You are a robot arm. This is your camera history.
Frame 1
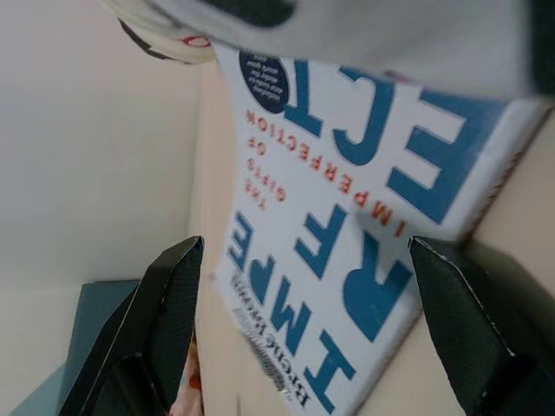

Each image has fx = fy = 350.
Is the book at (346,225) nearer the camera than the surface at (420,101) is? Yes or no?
No.
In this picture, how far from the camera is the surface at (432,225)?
About 3.8 in from the camera.
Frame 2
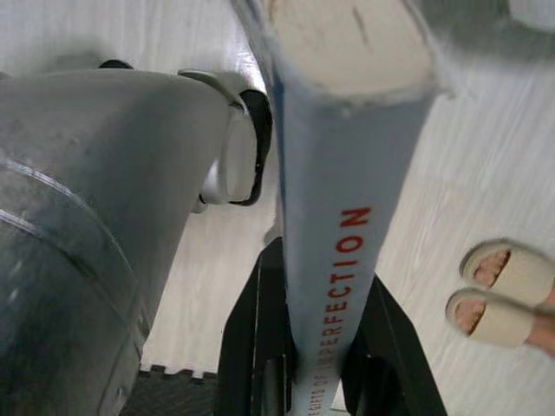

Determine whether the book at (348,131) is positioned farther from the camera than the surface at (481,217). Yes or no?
No.
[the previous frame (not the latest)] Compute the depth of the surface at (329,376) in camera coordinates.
Roughly 5.7 in from the viewpoint.
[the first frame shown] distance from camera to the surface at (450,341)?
About 3.2 in.
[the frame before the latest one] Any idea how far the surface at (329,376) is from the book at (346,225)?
Straight line: 2.6 in.
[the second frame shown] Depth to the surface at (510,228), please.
Estimated at 25.2 in.
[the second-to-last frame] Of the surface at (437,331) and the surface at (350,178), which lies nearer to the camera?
It looks like the surface at (437,331) is nearer.
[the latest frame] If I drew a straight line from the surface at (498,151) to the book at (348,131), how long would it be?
Straight line: 26.2 in.
